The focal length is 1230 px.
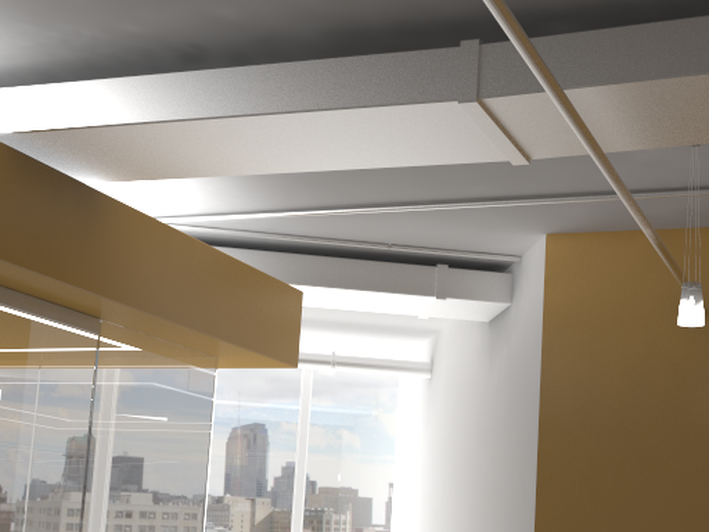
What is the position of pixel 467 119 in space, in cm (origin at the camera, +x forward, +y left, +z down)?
(663, -61, -78)

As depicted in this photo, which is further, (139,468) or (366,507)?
(366,507)

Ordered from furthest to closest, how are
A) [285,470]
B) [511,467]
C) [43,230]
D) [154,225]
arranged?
1. [285,470]
2. [511,467]
3. [154,225]
4. [43,230]

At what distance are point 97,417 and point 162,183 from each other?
2.01m

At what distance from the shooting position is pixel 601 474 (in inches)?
392

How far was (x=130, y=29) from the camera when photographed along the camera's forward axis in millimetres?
7030

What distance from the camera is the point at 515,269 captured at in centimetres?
1165

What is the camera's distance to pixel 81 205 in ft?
26.8

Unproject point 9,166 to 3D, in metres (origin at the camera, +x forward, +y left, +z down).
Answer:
(7.52, 2.07, -0.59)

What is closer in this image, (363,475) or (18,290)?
(18,290)

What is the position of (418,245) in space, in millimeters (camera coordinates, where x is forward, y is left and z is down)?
(11342, -594, -181)

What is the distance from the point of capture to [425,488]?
15429 mm

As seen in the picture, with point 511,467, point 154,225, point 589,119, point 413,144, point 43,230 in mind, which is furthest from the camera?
point 511,467

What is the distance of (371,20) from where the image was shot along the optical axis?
667 cm

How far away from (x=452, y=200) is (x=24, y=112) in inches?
143

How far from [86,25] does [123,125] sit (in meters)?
0.58

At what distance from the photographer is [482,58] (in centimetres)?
637

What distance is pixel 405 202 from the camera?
10002 mm

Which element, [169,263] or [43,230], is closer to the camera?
[43,230]

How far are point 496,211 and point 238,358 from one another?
2.55 meters

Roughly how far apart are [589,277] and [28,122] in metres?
4.99

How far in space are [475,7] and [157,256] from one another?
11.5 ft

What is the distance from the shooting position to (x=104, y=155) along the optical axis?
7791 mm
